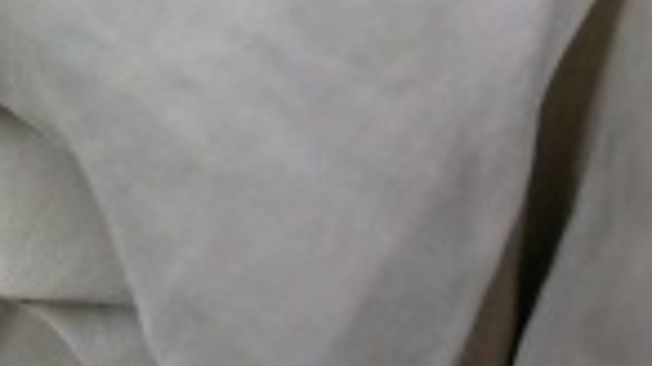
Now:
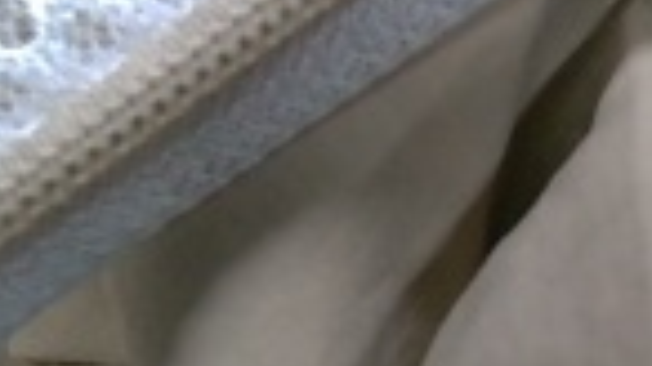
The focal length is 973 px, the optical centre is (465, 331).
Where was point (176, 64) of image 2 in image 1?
out of view
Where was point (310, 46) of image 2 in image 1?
out of view
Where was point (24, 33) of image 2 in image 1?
out of view
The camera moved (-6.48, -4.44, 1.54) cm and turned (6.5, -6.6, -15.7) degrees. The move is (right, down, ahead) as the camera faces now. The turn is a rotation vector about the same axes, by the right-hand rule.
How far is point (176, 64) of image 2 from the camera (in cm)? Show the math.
Same point in image 1: out of view, so can't triangulate
Estimated depth ≈ 6.3 cm
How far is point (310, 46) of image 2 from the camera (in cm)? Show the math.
Same point in image 1: out of view, so can't triangulate
Estimated depth ≈ 6.6 cm
